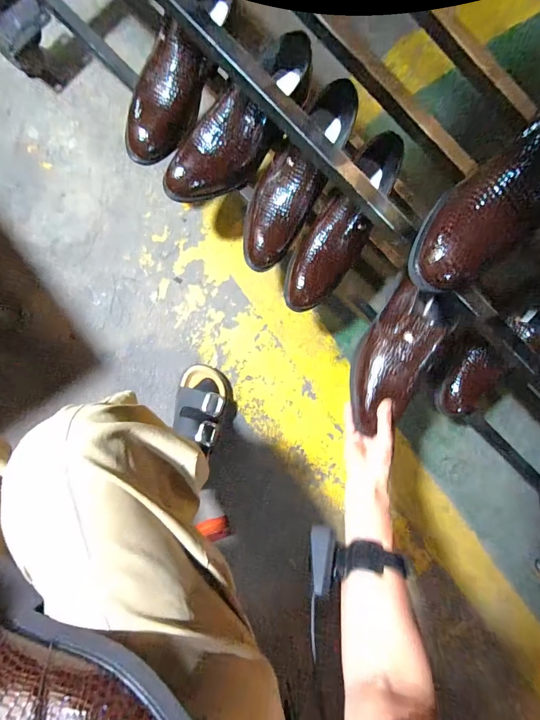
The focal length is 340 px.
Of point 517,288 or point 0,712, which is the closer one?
point 0,712

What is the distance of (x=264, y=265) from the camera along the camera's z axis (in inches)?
21.50

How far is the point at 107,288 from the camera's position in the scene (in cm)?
66.4

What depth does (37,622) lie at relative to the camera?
234 mm

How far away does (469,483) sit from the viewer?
0.77m

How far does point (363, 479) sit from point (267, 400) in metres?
0.30

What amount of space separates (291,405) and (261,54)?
2.028 feet

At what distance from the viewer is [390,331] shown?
1.607 ft

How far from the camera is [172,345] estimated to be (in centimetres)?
68.3

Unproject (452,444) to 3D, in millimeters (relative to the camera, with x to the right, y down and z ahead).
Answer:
(411, 192, 765)

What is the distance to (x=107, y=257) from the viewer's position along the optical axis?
66.3 centimetres

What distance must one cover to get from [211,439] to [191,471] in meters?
0.28

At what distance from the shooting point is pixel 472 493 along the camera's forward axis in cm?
77.9

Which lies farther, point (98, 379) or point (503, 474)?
point (503, 474)

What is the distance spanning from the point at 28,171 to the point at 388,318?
715 millimetres

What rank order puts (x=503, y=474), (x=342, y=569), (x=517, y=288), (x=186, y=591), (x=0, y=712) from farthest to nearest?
1. (x=503, y=474)
2. (x=517, y=288)
3. (x=342, y=569)
4. (x=186, y=591)
5. (x=0, y=712)

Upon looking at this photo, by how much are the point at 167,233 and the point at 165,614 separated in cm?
63.2

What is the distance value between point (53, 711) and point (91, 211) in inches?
28.08

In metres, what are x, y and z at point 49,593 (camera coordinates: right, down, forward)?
(-0.158, 0.167, 0.242)

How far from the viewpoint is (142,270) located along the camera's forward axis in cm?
67.5

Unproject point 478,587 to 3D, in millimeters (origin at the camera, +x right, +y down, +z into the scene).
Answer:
(476, 519, 773)

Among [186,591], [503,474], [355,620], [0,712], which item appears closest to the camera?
[0,712]

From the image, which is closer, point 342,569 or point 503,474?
point 342,569
